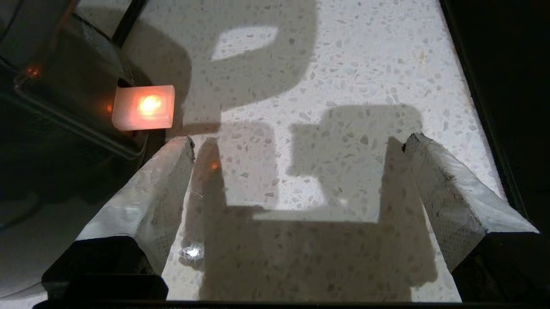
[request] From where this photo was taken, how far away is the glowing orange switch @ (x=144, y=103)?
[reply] 11.4 centimeters or so.
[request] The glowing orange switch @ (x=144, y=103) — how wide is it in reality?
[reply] Maybe 2.3 centimeters.
